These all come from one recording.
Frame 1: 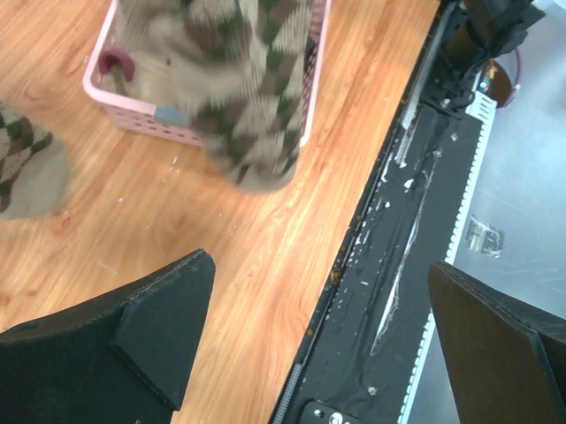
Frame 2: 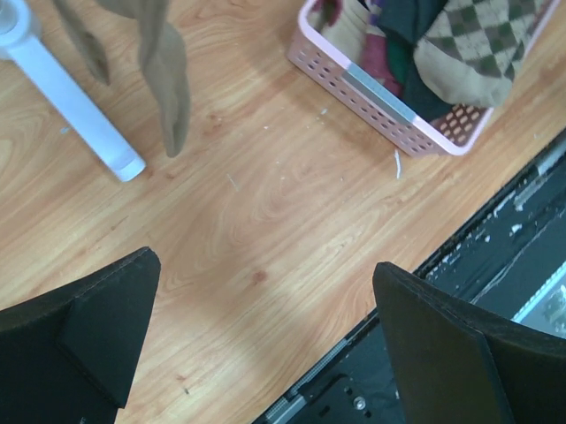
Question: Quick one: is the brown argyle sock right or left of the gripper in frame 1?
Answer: Left

